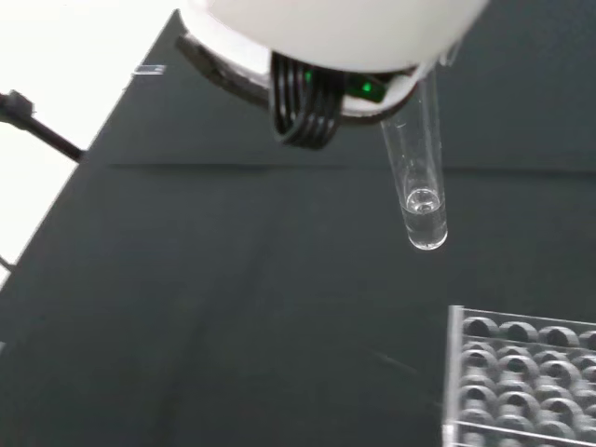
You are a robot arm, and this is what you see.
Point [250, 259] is 0 mm above the table.
